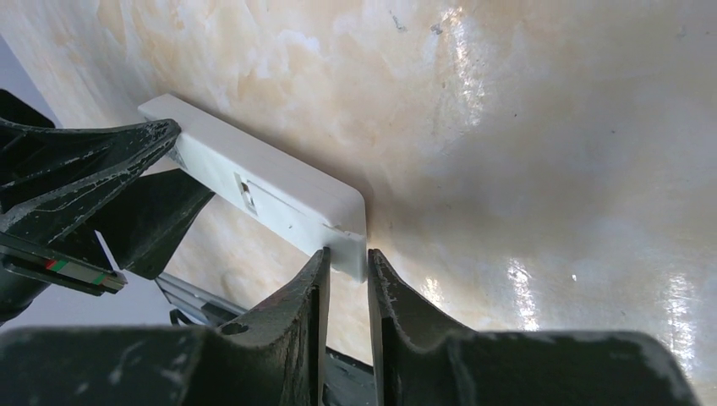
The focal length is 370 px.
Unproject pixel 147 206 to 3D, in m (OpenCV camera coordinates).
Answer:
(-0.123, 0.001, 0.212)

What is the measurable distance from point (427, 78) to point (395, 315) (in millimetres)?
67

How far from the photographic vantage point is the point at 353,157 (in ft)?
0.47

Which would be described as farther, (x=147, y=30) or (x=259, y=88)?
(x=147, y=30)

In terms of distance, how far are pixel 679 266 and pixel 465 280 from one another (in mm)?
64

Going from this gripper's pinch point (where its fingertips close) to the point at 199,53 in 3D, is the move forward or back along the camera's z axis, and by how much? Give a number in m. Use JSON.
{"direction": "forward", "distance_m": 0.026}

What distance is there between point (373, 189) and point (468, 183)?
42 mm

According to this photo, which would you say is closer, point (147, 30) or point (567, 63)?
point (567, 63)

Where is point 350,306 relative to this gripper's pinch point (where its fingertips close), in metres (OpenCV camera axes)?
(-0.001, 0.037, 0.058)

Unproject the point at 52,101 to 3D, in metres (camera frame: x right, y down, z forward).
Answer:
(-0.356, -0.121, 0.420)

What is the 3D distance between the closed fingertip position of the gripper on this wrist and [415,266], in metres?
0.03

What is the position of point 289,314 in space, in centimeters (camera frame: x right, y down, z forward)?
(-1.6, 2.5, 8.3)

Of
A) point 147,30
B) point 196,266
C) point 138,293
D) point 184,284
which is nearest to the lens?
point 147,30

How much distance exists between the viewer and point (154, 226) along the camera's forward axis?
0.678 feet

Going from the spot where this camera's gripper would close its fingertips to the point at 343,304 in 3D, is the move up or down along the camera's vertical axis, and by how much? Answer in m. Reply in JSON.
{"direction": "down", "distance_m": 0.036}

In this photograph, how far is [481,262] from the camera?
0.13 metres

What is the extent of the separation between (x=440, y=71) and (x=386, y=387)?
0.273 ft

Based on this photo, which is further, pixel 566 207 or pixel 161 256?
pixel 161 256

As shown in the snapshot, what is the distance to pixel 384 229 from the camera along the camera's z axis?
0.15 m

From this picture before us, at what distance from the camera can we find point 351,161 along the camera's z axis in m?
0.14

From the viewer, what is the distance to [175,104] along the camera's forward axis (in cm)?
19.8

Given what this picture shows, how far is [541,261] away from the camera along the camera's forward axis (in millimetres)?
112

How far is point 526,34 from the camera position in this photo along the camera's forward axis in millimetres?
83

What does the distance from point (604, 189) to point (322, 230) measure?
8.9 centimetres

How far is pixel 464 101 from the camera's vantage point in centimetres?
10.2

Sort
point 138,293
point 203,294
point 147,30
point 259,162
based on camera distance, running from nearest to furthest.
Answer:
1. point 259,162
2. point 147,30
3. point 203,294
4. point 138,293

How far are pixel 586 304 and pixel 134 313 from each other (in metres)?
0.63
